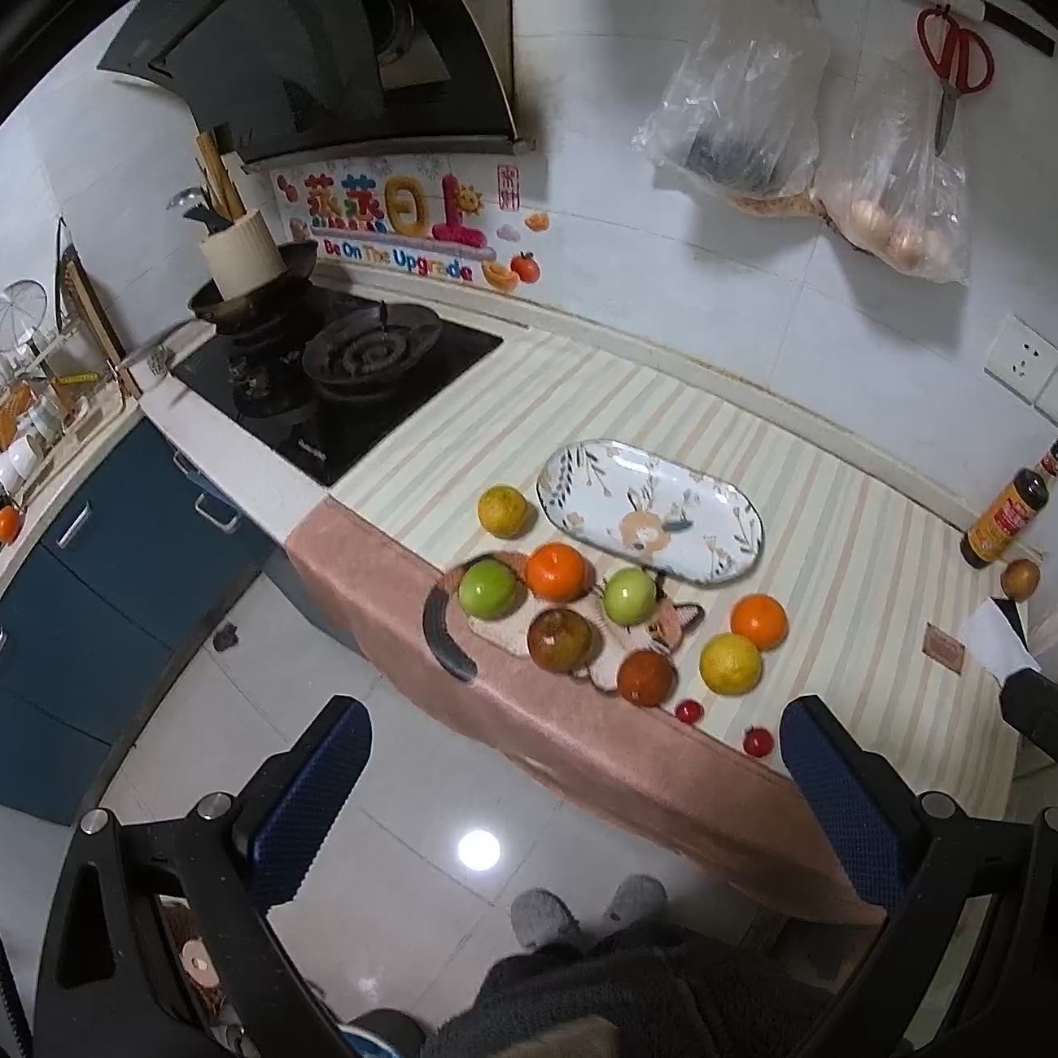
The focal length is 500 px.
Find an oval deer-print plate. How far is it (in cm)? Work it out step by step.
Position in the image: (626, 501)
Edge pixels: (543, 470), (758, 552)
Span in pixels = sqrt((758 - 543)^2 + (552 - 470)^2) = 230 px
True span: about 28.1 cm
Depth = focal length * true span / span in pixels = 500 * 28.1 / 230 = 61.1 cm
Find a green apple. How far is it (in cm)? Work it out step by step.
Position in the image: (631, 592)
Edge pixels: (629, 566), (629, 625)
Span in pixels = 625 - 566 = 59 px
True span: about 6.0 cm
Depth = focal length * true span / span in pixels = 500 * 6.0 / 59 = 50.8 cm
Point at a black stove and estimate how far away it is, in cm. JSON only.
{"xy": [318, 376], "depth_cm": 70.3}
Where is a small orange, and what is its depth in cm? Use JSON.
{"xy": [757, 618], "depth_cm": 49.1}
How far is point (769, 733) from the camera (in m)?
0.451
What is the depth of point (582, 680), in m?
0.500
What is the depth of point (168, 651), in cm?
114.3
